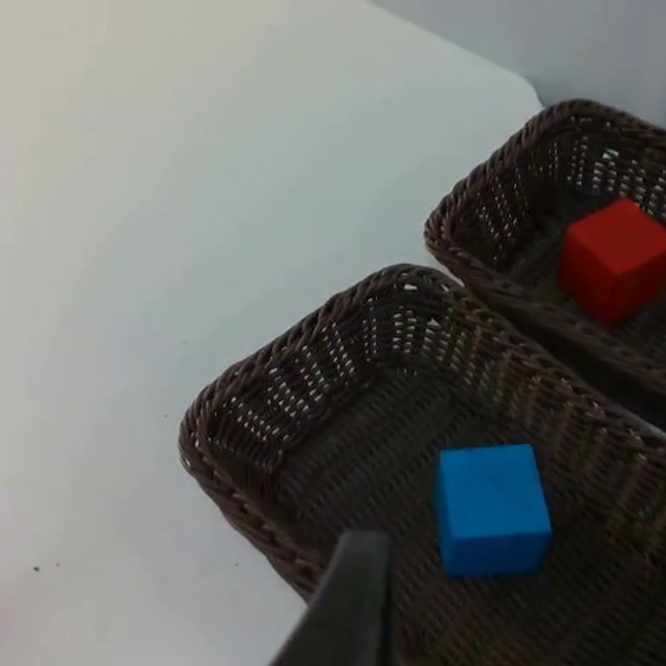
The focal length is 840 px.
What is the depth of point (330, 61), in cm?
75.5
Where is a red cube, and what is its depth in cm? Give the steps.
Location: (616, 260)
Edge pixels: (577, 300), (652, 220)
Span in the image = √((652 - 577)² + (300 - 220)²) = 110 px
Real span ≈ 6.6 cm
Distance = focal length × real span / span in the image = 840 × 6.6 / 110 = 50.4 cm
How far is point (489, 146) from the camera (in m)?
0.685
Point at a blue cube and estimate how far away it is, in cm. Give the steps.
Location: (490, 508)
Edge pixels: (485, 446), (499, 576)
Span in the image = √((499 - 485)² + (576 - 446)²) = 131 px
Real span ≈ 7.0 cm
Distance = focal length × real span / span in the image = 840 × 7.0 / 131 = 44.9 cm
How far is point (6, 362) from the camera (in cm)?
55.4
